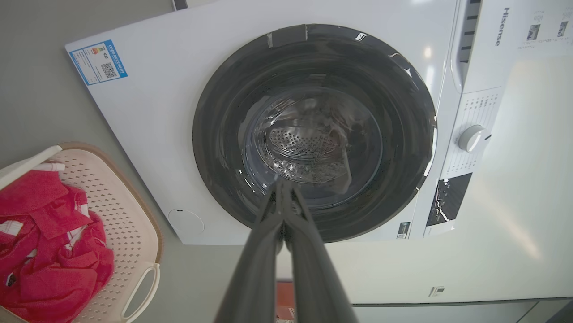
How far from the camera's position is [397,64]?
421 mm

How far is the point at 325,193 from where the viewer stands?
633 millimetres

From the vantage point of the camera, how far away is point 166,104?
1.665 ft

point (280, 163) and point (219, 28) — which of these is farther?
point (280, 163)

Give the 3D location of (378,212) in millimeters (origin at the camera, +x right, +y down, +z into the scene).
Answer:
(240, 111, 580)

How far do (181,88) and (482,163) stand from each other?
2.412 feet

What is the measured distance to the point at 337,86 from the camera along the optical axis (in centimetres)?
44.4

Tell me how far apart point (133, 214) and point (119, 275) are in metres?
0.138

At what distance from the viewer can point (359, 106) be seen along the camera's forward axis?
46.8 cm

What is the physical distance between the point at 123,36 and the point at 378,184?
0.658 meters

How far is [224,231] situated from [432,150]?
642 mm

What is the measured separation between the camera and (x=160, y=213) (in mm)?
735

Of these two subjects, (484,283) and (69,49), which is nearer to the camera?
(69,49)

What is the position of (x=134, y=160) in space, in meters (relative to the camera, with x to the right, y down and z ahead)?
(-0.424, -0.029, 0.609)

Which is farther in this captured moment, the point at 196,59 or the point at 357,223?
the point at 357,223

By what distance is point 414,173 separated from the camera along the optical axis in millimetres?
517

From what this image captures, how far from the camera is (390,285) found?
2.951 ft

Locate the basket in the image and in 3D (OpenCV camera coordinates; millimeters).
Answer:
[130, 215], at (-348, 100, 485)
